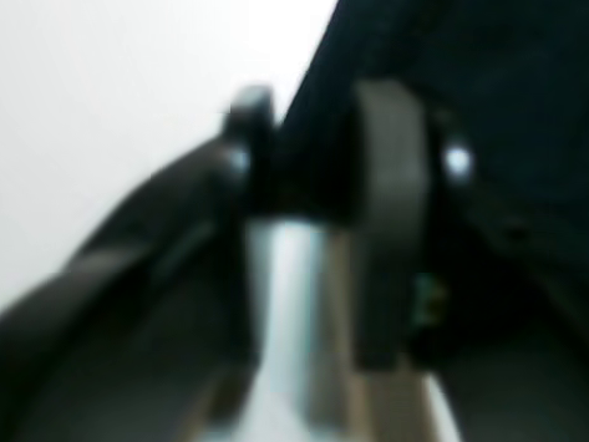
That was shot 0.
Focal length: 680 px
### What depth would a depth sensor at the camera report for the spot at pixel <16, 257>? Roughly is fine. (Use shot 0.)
124 millimetres

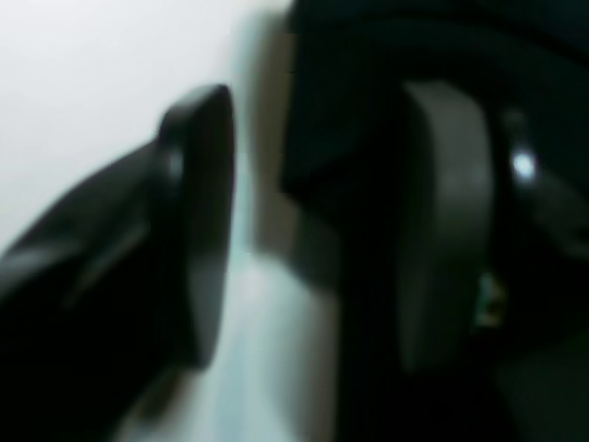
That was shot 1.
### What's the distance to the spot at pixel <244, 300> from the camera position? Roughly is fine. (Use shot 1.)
122 millimetres

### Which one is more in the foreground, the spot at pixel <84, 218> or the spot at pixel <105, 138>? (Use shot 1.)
the spot at pixel <84, 218>

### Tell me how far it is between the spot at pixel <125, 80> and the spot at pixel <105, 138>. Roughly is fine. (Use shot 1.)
11 millimetres

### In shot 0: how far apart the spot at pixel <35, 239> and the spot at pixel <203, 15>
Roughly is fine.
53 millimetres

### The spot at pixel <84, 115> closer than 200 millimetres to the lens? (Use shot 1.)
yes

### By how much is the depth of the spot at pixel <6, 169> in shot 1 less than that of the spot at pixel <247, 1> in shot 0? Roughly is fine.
23 millimetres

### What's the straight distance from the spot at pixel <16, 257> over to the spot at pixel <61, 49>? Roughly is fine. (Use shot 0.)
40 millimetres

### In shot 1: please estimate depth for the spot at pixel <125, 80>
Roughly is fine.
117 millimetres

